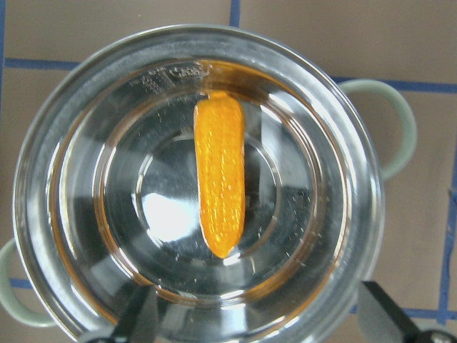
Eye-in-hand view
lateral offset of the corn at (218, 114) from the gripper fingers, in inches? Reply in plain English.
0.9 inches to the left, roughly.
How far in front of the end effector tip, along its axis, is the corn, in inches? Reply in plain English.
4.2 inches forward.
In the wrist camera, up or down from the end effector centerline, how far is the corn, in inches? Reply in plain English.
Jog 3.7 inches up.
